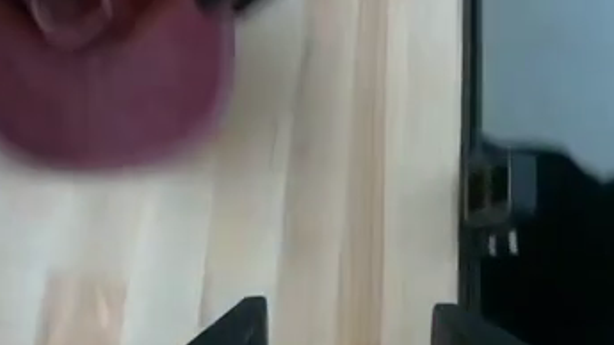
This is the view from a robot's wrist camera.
Query: what's the real distance pixel (374,123) to pixel (460,200)
Answer in m. Digits only.
Result: 0.091
Query: depth from camera for pixel (488,164)
Answer in m. Digits only.
Result: 0.414
Query: Report the depth value at pixel (374,123). Answer in m. Digits only.
Result: 0.437
Query: I'd like the distance from the camera to pixel (460,200). Answer in m. Digits only.
Result: 0.451
